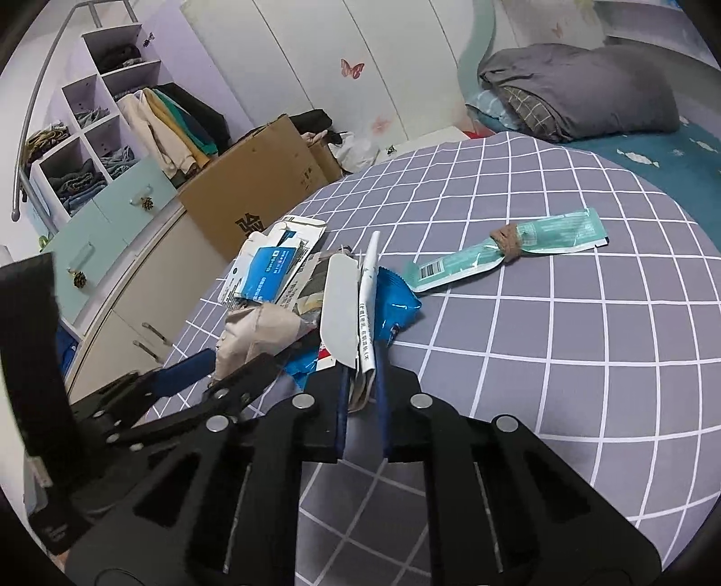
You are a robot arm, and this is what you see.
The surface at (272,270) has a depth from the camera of 23.7 cm.
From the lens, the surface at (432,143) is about 121.7 cm away.
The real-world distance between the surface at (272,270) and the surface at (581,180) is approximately 29.0 cm.
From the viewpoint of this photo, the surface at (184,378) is 15.3 cm away.
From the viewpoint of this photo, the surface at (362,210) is 30.0 cm away.
